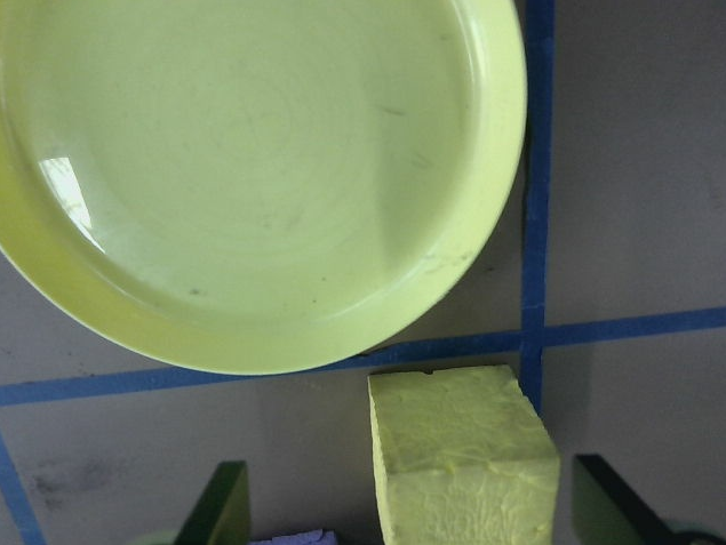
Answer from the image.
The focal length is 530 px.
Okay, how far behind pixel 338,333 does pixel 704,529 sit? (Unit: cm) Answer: 6.9
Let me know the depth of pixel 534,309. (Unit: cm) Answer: 22.0
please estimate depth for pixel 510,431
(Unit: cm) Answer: 18.8
